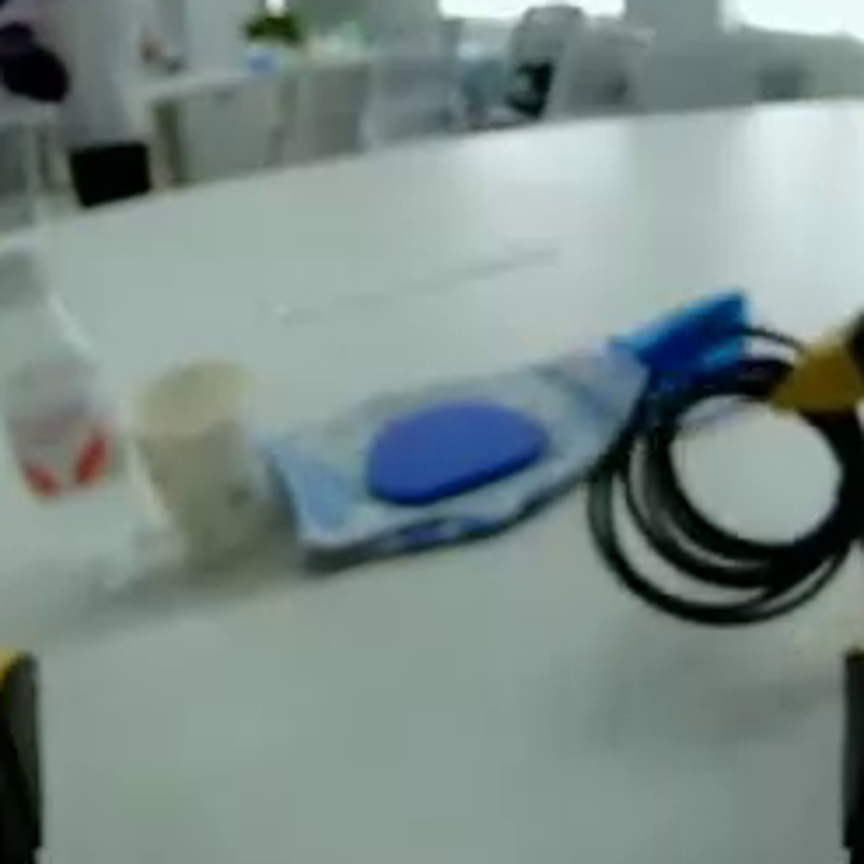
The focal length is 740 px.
Out of the blue disc at pixel (452, 449) and the plastic bottle at pixel (47, 390), the one further from the camera is the blue disc.
